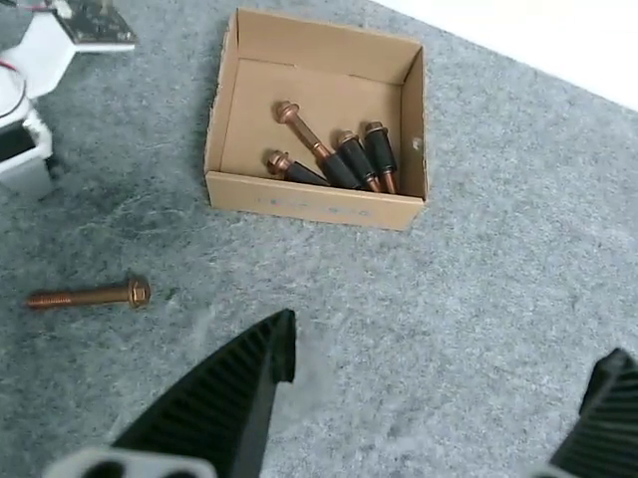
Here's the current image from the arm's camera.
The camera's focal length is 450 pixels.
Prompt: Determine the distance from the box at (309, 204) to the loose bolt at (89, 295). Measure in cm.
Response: 16 cm

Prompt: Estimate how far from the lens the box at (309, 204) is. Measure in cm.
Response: 32 cm

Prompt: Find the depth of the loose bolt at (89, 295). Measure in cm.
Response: 29 cm

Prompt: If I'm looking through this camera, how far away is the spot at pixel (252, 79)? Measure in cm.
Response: 39 cm

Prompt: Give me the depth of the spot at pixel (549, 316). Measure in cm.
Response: 35 cm

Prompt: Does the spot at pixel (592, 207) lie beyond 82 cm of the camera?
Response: nope

